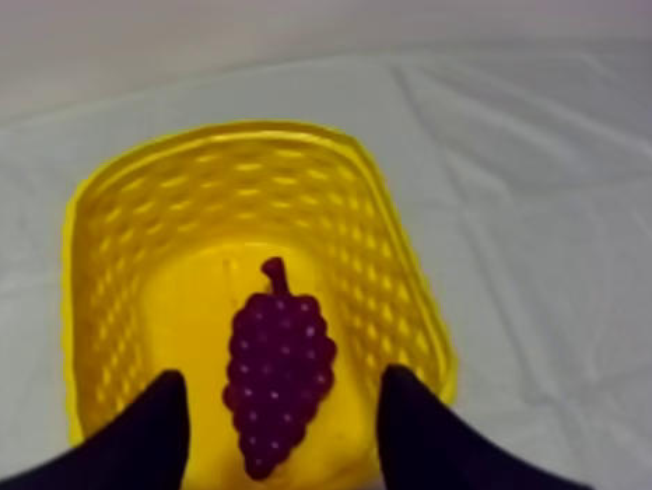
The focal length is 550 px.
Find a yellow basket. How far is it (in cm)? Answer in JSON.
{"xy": [242, 192], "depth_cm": 36.7}
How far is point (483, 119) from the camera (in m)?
0.479
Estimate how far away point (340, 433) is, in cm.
32.6
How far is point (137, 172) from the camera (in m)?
0.318
